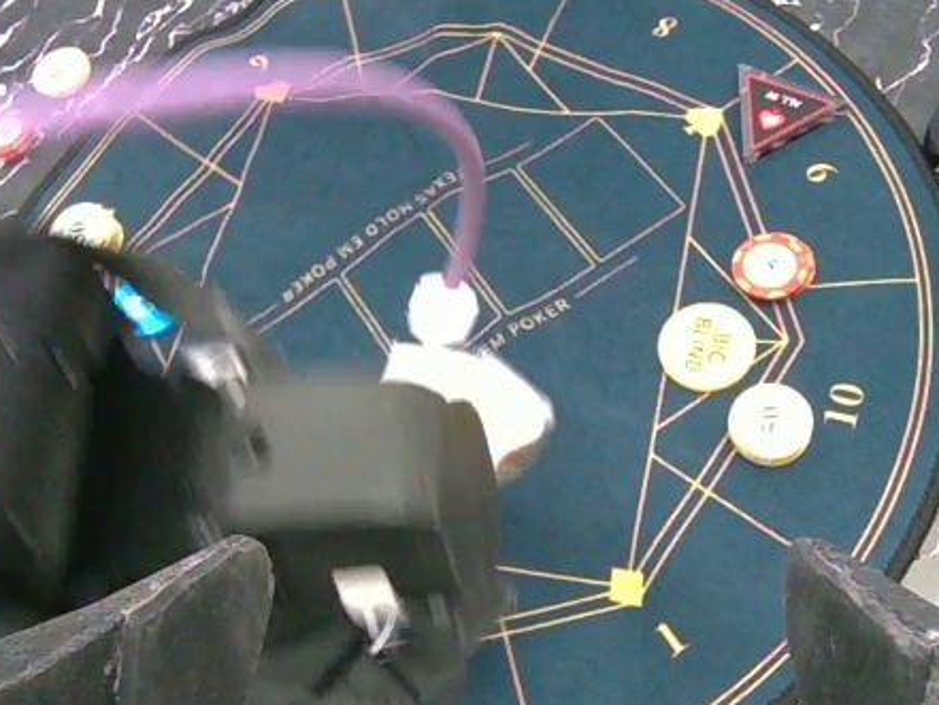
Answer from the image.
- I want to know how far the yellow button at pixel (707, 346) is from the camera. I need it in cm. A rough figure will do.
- 48 centimeters.
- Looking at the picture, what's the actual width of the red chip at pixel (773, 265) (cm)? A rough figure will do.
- About 4 centimeters across.
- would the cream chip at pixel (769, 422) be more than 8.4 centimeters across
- no
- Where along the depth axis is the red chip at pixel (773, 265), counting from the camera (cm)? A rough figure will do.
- Depth: 49 centimeters.
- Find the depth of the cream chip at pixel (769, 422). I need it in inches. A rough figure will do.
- The cream chip at pixel (769, 422) sits about 18 inches away.
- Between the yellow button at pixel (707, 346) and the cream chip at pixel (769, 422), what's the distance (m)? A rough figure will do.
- I'd say 0.06 meters.
